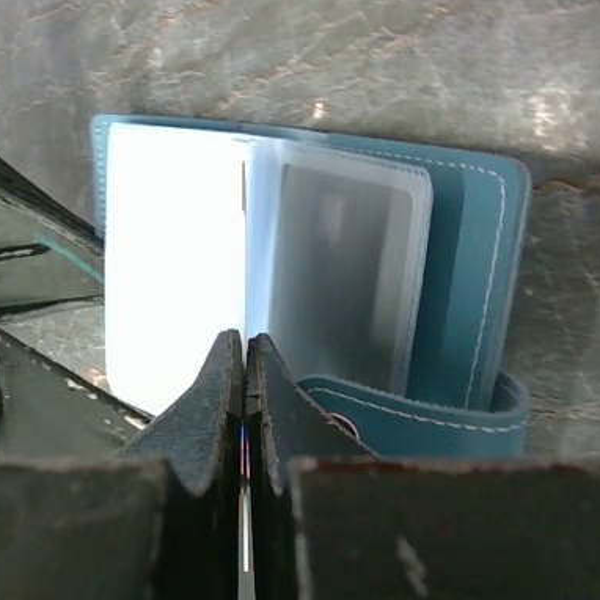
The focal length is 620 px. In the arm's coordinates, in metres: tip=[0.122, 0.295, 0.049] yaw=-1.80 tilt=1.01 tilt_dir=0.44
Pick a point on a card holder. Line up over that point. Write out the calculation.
Card holder: pixel (456, 379)
Going straight down, the gripper lands at: (312, 328)
Error right in the picture: about 0.041 m
Error up in the picture: about -0.005 m
Picture right, in the arm's axes = (cos(yaw), sin(yaw)) = (cos(-1.80), sin(-1.80)) = (-0.227, -0.974)
Picture up, in the arm's axes = (-sin(yaw), cos(yaw)) = (0.974, -0.227)
Move = error right * picture right + error up * picture up = 0.041 * (-0.227, -0.974) + (-0.005) * (0.974, -0.227) = (-0.014, -0.039) m
Goal = tip + move = (0.122, 0.295) + (-0.014, -0.039) = (0.108, 0.256) m
Length of the move = sqrt((-0.014)^2 + (-0.039)^2) = 0.041 m
Lined up to begin with (within 0.02 m)? 0.041 >= 0.02, so no
